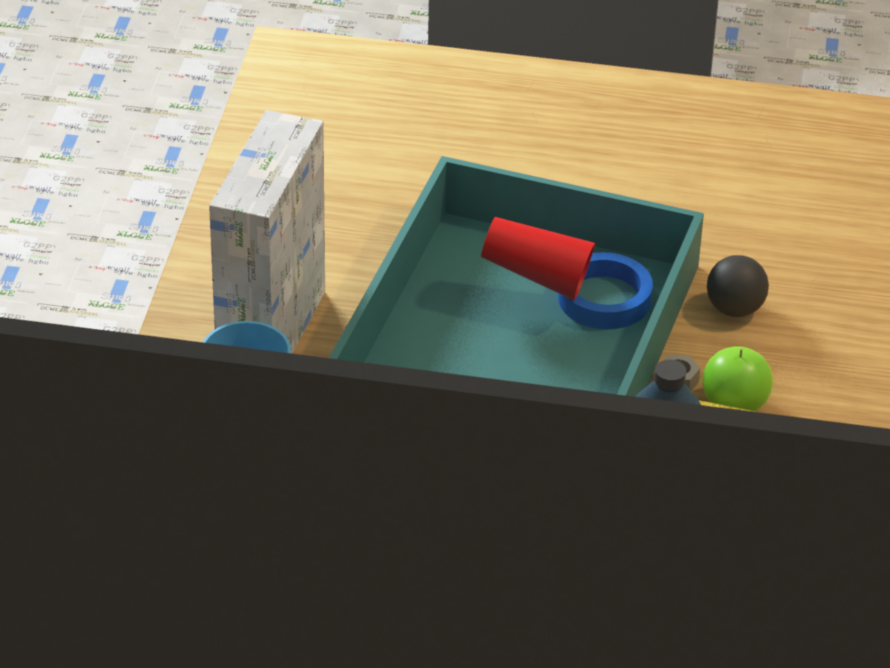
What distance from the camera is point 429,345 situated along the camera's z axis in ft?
9.865

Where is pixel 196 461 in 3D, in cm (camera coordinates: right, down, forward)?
(-20.4, 10.5, 233.1)

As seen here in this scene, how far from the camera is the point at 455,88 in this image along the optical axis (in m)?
3.365

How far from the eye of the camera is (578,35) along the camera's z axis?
15.286ft

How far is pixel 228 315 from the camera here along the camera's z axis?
290.3 centimetres

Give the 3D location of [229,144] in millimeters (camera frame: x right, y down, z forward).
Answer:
(-249, -219, 3273)

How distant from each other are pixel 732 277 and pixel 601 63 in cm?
171.9

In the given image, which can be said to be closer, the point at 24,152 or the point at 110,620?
the point at 110,620

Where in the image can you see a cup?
[539,255]

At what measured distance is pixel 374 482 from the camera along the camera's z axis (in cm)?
231.3

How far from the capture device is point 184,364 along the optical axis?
2263mm

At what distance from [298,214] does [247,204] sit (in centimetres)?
10.0

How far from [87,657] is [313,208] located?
636 mm

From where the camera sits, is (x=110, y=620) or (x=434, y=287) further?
(x=434, y=287)

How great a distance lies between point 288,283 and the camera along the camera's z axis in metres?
2.924

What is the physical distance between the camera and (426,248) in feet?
10.272

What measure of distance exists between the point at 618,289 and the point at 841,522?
0.861m

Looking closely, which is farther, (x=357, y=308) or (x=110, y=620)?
(x=357, y=308)
